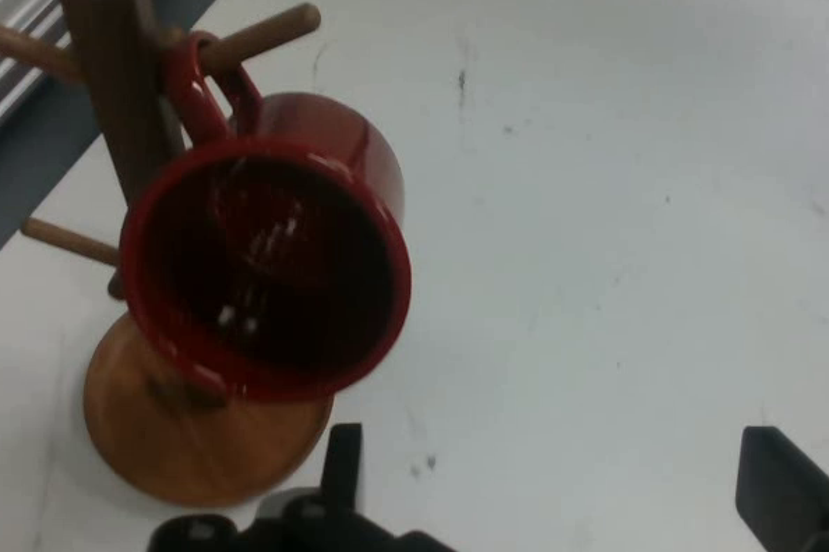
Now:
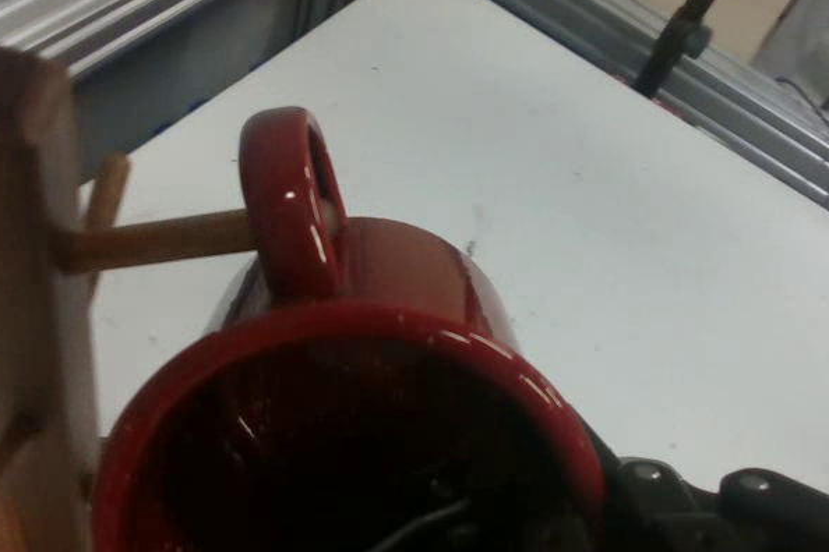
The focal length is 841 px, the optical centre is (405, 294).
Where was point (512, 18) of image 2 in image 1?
out of view
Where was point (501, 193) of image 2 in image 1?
[481, 24]
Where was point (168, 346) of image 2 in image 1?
hidden
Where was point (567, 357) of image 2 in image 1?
[563, 149]
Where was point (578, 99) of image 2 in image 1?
out of view
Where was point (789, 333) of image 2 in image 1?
[761, 86]
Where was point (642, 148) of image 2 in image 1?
out of view
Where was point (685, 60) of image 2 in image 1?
out of view
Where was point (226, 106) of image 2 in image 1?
[227, 6]
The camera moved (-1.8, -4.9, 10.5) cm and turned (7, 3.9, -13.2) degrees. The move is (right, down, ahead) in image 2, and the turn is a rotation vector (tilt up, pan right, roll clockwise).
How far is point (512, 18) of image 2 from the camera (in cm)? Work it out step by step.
Match in image 1: out of view, so can't triangulate
Depth: about 79.0 cm
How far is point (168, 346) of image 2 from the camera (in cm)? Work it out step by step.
Match in image 1: hidden, so can't triangulate
Depth: about 49.5 cm
